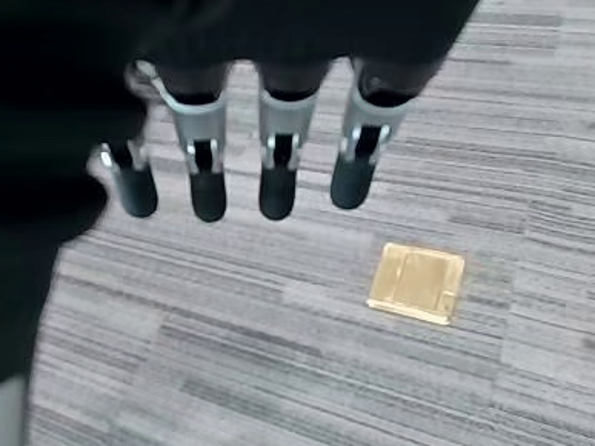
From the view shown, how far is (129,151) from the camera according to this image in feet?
0.484

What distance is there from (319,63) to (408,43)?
0.068 ft

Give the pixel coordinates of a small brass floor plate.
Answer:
[415, 282]

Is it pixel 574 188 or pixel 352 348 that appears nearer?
pixel 352 348

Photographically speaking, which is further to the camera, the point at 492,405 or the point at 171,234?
the point at 171,234

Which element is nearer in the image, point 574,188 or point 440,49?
point 440,49

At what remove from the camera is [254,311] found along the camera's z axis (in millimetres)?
664

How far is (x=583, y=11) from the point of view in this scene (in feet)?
2.859

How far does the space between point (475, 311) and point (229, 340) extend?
319 millimetres

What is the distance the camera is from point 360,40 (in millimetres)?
86

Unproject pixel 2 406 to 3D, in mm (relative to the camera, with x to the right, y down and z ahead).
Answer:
(-63, 39, 94)

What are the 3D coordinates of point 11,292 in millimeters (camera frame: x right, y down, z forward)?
(-45, 11, 72)

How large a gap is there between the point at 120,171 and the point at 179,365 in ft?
1.750

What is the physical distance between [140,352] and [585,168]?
2.168 ft

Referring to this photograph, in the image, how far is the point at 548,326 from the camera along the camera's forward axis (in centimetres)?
60.7

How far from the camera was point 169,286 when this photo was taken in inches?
27.82

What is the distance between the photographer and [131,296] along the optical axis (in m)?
0.709

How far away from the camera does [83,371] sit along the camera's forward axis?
65.0cm
